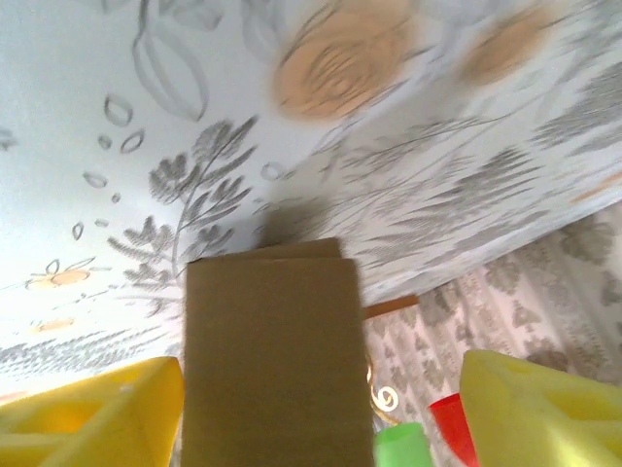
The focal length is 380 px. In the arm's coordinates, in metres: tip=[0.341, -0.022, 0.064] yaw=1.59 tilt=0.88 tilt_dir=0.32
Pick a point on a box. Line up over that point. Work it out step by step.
Box: at (272, 360)
Going straight down, the gripper lands at: (257, 194)
Offset right in the image ~ -0.012 m, ignoring height (the point only appears right of the landing spot because of the viewpoint)
Offset up in the image ~ -0.011 m
Image right, in the arm's axes = (cos(yaw), sin(yaw)) = (cos(1.59), sin(1.59)) = (-0.019, 1.000)
Image up, in the arm's axes = (-sin(yaw), cos(yaw)) = (-1.000, -0.019)
Move = offset right * image right + offset up * image up = -0.012 * (-0.019, 1.000) + (-0.011) * (-1.000, -0.019) = (0.011, -0.012) m
New position = tip + move = (0.341, -0.022) + (0.011, -0.012) = (0.352, -0.034) m
Distance to move = sqrt(0.011**2 + (-0.012)**2) = 0.016 m
Lined up before the move (within 0.02 m)? 0.016 < 0.02, so yes
